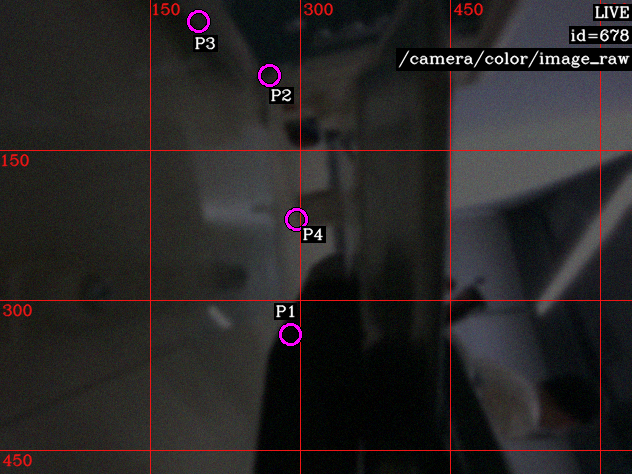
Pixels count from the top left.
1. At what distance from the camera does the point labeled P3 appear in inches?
7.2
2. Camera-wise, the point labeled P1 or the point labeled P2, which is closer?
point labeled P1
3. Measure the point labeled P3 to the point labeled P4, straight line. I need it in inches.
9.7
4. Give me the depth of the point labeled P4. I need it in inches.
16.2
